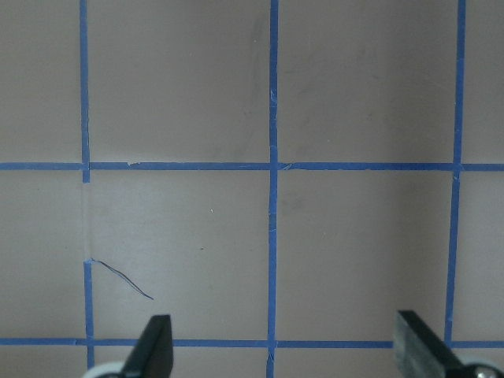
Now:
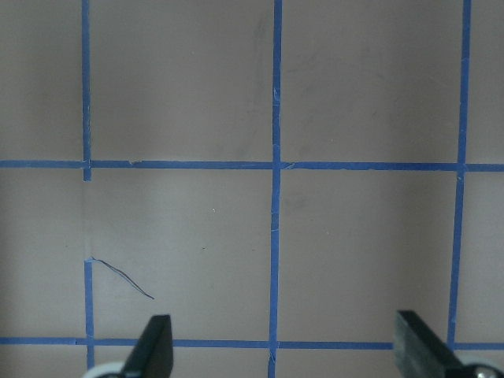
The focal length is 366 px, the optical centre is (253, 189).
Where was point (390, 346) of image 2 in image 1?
[390, 345]
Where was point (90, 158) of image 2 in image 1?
[89, 160]
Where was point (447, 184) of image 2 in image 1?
[443, 184]
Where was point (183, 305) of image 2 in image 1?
[182, 305]
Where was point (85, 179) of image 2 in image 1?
[84, 181]
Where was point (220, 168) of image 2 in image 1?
[218, 169]
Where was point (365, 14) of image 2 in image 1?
[361, 16]
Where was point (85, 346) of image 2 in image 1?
[85, 347]
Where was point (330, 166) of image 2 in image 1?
[327, 166]
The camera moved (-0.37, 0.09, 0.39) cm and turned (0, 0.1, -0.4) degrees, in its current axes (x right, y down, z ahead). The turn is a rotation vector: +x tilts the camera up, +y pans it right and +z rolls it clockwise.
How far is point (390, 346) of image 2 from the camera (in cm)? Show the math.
Same point in image 1: (390, 345)
Lens distortion: small
Corrected for the turn = (390, 345) rotated by (0, -0.1, 0.4) degrees = (388, 346)
Shift in x = 388 - 390 = -2 px, too small to triangulate
Depth by eye ~ 49.0 cm
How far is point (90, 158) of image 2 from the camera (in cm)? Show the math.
Same point in image 1: (89, 160)
Lens distortion: small
Corrected for the turn = (89, 160) rotated by (0, -0.1, 0.4) degrees = (88, 159)
Shift in x = 88 - 90 = -2 px, too small to triangulate
Depth by eye ~ 47.3 cm
